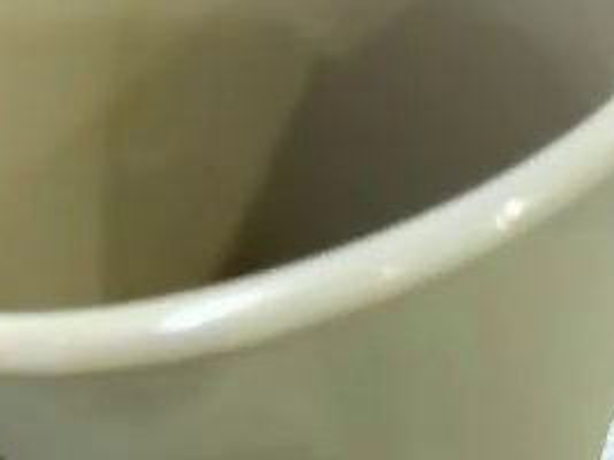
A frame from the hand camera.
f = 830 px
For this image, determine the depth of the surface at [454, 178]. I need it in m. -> The picture puts the surface at [454, 178] at a depth of 0.124 metres.
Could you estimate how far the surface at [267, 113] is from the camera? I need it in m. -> The surface at [267, 113] sits 0.126 metres from the camera.
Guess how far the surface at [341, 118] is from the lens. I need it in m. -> The camera's distance to the surface at [341, 118] comes out to 0.126 metres.
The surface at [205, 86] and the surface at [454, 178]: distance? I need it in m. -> The segment joining the surface at [205, 86] and the surface at [454, 178] has a length of 0.040 metres.
